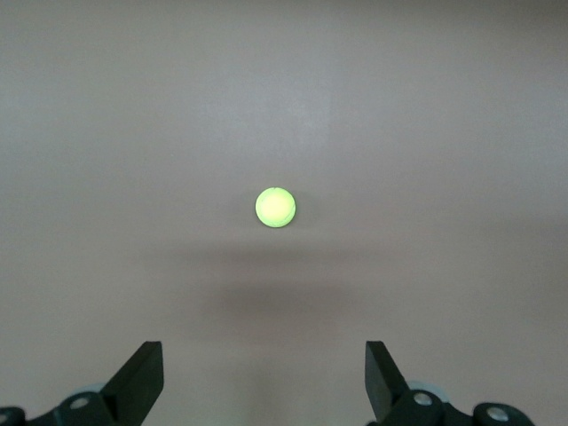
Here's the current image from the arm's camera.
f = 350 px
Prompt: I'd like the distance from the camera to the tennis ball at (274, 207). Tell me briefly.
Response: I'd estimate 55.3 centimeters.

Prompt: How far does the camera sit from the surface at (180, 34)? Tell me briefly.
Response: It's roughly 55.9 centimeters from the lens.

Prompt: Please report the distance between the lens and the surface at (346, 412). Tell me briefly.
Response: Depth: 65.2 centimeters.

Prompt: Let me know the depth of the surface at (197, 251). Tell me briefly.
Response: 61.1 centimeters, roughly.

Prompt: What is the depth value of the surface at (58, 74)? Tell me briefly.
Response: About 56.8 centimeters from the camera.

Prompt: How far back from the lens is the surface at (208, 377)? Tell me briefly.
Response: I'd estimate 64.2 centimeters.

